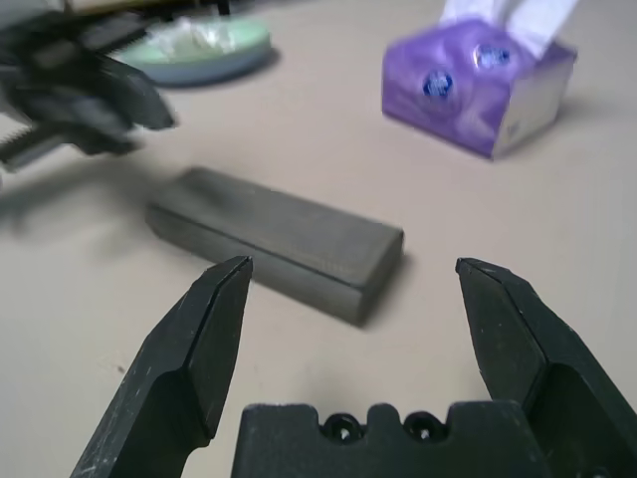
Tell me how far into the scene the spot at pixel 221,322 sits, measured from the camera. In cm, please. Around 9.8 cm.
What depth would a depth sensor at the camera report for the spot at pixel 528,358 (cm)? The camera is 8.3 cm from the spot at pixel 528,358.
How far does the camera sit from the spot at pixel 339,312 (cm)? Approximately 19.5 cm.
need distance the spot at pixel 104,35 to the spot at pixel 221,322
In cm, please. Close to 18.9 cm.
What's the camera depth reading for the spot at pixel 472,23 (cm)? Around 29.9 cm.
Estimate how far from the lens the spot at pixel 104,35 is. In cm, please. I'd estimate 20.5 cm.
